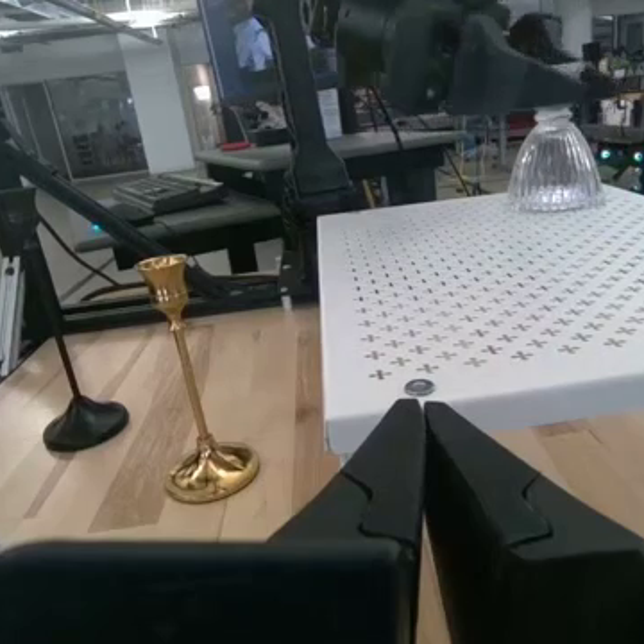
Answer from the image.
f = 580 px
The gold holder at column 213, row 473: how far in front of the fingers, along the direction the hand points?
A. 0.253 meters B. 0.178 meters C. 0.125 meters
A
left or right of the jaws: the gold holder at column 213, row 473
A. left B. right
A
